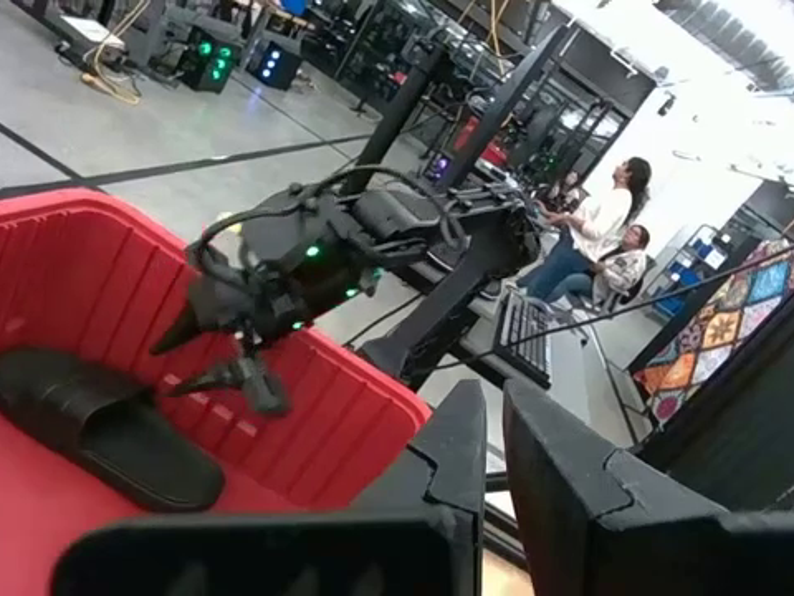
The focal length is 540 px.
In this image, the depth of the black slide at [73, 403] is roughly 0.492 m.
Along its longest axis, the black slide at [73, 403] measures 0.249 m.
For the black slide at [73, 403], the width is 0.092 m.
